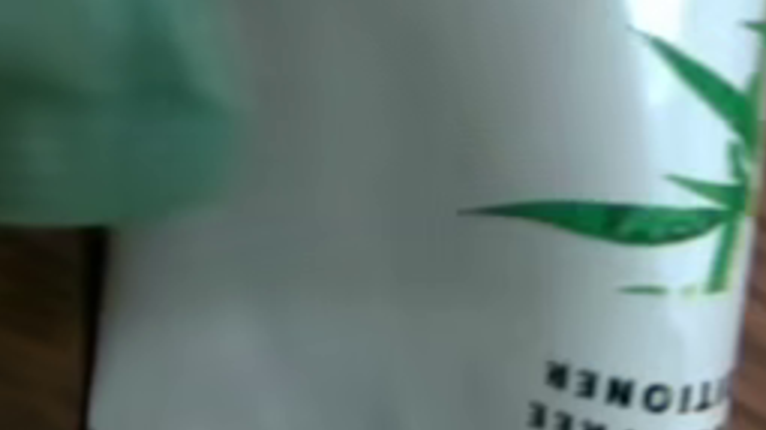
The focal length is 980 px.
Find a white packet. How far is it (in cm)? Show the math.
Position in the image: (416, 356)
Edges: (252, 153), (752, 215)
Apparent size = sqrt((752 - 252)**2 + (215 - 153)**2) = 504 px
True size ~ 4.2 cm
Distance from the camera = focal length * true size / apparent size = 980 * 4.2 / 504 = 8.2 cm
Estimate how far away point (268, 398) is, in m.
0.086
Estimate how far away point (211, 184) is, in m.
0.091
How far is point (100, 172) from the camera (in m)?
0.093
